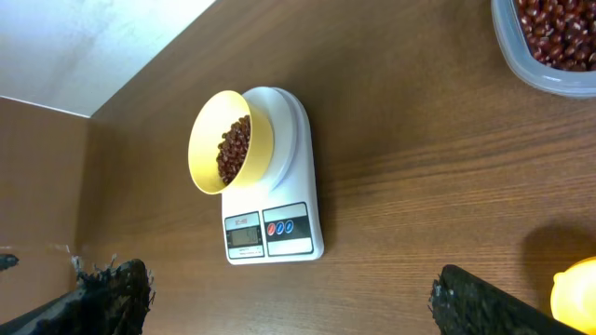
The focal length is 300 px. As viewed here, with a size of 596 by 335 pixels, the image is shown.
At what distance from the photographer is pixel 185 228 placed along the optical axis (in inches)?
20.20

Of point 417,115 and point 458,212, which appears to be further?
point 417,115

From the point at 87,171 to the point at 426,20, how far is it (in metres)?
1.004

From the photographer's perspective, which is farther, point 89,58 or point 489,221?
point 89,58

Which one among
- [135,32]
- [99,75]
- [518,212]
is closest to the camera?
[518,212]

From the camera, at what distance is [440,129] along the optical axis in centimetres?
27.3

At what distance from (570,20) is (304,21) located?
0.294m

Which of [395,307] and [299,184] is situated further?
[299,184]

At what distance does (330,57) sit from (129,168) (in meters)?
0.566

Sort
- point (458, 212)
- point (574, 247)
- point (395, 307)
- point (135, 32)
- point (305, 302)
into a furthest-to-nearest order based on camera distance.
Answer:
point (135, 32) → point (305, 302) → point (395, 307) → point (458, 212) → point (574, 247)

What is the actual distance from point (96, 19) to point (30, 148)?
0.514m

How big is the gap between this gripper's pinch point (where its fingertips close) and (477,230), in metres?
0.208

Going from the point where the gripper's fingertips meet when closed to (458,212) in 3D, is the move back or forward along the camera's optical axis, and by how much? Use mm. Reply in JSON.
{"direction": "forward", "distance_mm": 158}

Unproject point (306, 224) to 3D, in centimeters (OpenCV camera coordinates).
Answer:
(1.2, 6.2, 32.6)

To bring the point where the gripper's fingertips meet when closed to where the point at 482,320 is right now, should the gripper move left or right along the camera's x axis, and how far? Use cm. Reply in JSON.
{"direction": "right", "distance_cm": 4.6}

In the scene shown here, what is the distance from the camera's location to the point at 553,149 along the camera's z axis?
21.9 cm

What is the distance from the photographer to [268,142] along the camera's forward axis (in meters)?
0.335

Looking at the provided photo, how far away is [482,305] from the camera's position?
0.072m

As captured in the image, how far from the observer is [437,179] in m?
0.268

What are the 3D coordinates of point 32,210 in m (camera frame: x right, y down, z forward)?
(-0.737, 0.123, 0.838)

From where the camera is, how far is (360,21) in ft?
1.155

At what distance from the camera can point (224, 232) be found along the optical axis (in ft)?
1.355

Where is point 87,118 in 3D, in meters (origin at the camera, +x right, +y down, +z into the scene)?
(-0.694, -0.161, 0.999)

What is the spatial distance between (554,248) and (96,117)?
112.2cm

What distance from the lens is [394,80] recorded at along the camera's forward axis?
1.022 feet

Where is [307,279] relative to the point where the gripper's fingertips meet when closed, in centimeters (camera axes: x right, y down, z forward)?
(1.4, 9.1, 24.3)

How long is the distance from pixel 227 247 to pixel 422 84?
308 mm
